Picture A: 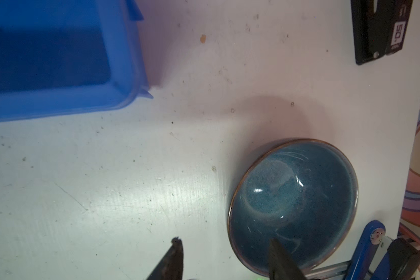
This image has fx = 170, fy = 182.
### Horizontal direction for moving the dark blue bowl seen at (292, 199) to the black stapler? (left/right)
right

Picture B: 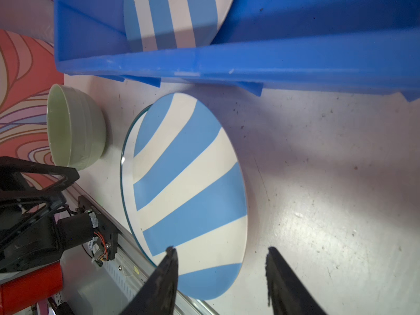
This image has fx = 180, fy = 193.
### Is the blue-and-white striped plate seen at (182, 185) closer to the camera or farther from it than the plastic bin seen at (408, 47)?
farther

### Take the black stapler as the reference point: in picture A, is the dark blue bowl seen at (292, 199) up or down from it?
down

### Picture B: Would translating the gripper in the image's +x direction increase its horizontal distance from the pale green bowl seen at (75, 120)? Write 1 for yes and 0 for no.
1

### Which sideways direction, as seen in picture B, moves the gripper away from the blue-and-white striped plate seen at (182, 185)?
right

